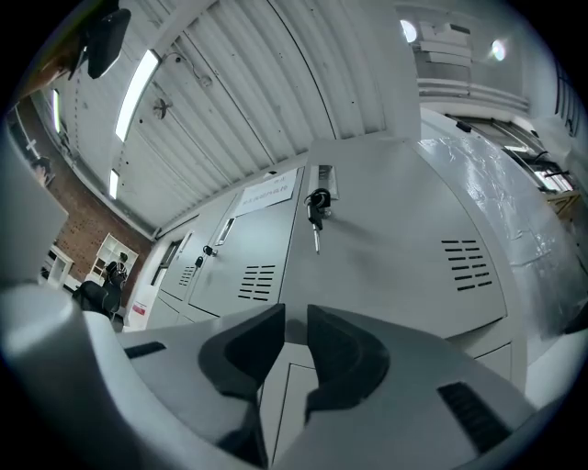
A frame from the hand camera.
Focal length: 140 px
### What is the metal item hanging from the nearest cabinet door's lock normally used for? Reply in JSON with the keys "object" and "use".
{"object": "key", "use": "locking and unlocking the cabinet door"}

### How far from the camera would you say pixel 214,240 is, in cm? Round it.
38 cm.

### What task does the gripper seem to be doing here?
It seems to be approaching a locker door, perhaps to open it or use its key.

### Say the depth of the top door at 387,249. In cm, please. Round it.
16 cm.

### How far is it from pixel 367,258 over to the top door at 387,249, in cm? Round it.
3 cm.

### Give me the direct distance from pixel 214,240 to pixel 291,352. In cm, please. Round it.
36 cm.

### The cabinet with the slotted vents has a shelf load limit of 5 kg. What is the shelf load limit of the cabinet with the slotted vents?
5 kg

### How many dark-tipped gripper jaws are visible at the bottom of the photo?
Two jaws

